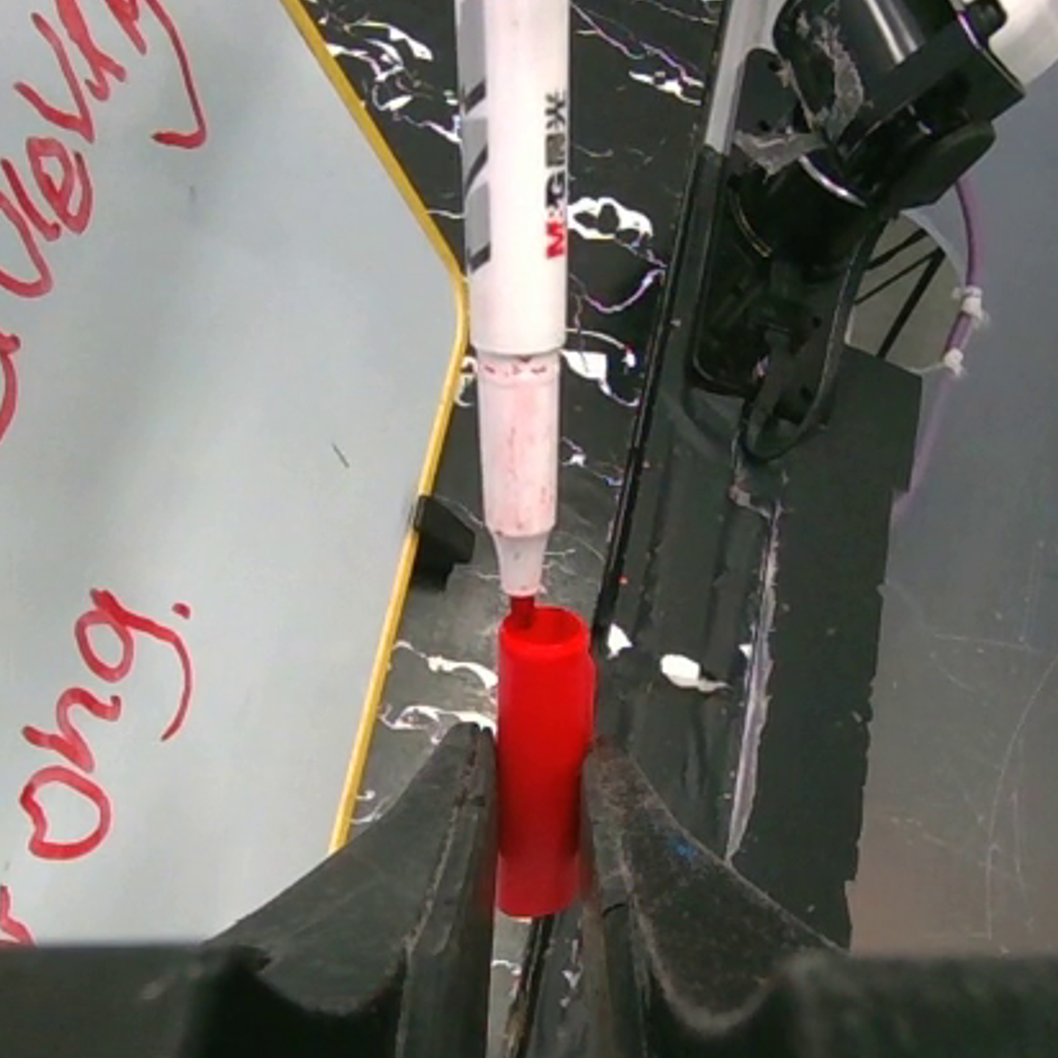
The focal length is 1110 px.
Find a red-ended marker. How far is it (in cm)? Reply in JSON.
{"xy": [545, 663], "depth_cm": 13.2}
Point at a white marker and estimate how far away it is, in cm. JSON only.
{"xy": [494, 114], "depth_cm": 10.1}
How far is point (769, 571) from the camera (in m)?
0.47
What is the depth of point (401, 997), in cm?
6.1
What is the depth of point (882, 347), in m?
0.52
